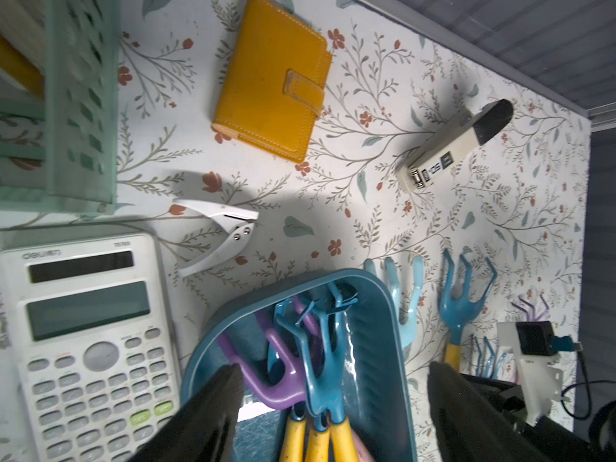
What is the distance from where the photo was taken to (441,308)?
0.32 meters

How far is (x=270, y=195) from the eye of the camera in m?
0.23

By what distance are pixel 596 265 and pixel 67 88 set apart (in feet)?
2.72

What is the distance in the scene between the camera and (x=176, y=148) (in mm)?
204

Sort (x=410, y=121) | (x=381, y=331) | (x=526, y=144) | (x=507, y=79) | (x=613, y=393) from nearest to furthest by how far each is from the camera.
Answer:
(x=381, y=331) → (x=410, y=121) → (x=507, y=79) → (x=526, y=144) → (x=613, y=393)

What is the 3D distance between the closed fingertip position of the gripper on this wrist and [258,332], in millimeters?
151

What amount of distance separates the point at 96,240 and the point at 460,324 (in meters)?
0.40

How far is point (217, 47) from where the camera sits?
0.21 meters

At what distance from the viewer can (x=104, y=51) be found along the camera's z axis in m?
0.17

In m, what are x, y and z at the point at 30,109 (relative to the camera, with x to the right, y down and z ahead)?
(-0.166, -0.069, 0.173)

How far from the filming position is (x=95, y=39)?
0.508ft

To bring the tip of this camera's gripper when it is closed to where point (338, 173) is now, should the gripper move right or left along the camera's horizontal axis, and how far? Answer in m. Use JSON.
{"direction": "right", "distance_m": 0.023}

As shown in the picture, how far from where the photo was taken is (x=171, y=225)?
0.21 meters

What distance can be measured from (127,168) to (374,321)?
0.745 feet

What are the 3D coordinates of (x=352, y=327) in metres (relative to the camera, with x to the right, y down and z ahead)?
(0.047, 0.094, 0.266)

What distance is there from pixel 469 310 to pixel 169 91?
40.9 centimetres

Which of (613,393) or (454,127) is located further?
(613,393)

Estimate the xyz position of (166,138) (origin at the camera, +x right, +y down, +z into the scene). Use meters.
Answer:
(-0.103, -0.064, 0.202)

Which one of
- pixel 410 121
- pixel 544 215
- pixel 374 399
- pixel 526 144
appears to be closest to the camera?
pixel 374 399

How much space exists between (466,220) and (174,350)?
1.175 ft

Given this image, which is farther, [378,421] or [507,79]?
[507,79]

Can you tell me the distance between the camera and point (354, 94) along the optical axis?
10.29 inches

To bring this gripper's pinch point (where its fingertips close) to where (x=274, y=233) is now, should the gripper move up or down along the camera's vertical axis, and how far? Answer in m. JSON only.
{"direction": "up", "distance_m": 0.048}

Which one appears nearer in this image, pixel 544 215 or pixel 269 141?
pixel 269 141

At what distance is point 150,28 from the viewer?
19.5 cm

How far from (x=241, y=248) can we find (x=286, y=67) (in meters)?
0.14

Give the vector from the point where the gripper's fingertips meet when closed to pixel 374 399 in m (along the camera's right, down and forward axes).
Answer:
(0.061, 0.114, 0.169)
